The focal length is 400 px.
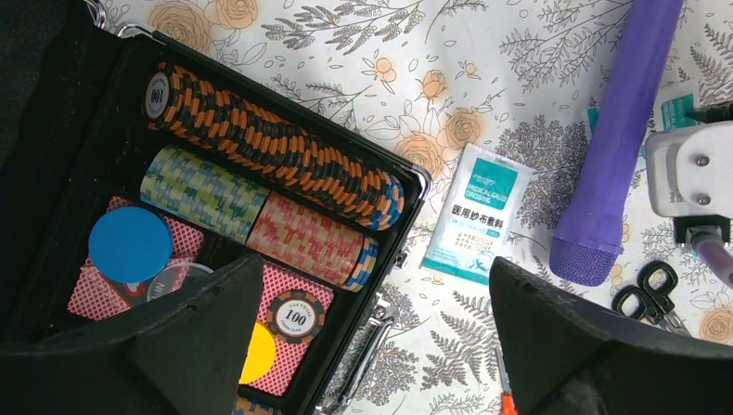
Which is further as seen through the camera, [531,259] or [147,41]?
[531,259]

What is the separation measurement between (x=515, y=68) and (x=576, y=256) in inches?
5.70

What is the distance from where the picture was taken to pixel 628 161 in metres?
0.278

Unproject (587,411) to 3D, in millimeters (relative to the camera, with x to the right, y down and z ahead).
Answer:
(43, 40, 75)

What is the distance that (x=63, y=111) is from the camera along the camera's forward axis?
0.225 m

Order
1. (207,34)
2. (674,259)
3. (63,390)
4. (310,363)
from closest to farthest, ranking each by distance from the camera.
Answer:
(63,390)
(207,34)
(310,363)
(674,259)

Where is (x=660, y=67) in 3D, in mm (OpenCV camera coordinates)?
(207, -99, 273)

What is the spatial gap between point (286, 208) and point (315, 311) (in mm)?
80

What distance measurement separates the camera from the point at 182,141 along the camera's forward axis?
0.253m

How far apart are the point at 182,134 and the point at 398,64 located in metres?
0.151

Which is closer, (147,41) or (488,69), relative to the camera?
(147,41)

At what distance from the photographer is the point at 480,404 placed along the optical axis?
1.114 feet

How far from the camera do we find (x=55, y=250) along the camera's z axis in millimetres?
243

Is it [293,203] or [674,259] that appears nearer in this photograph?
[293,203]

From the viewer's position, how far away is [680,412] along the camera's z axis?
5.4 cm

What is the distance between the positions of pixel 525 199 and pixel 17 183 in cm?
33.3

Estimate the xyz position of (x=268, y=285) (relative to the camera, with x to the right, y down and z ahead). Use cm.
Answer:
(-6.8, 5.4, 27.8)

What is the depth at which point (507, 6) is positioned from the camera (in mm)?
283

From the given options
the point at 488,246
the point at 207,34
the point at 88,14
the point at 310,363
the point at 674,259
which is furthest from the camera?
the point at 674,259

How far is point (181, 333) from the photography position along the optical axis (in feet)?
0.292

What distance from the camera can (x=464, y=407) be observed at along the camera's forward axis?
33.8 centimetres

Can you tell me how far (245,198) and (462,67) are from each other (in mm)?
178

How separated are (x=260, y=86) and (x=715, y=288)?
1.376 ft
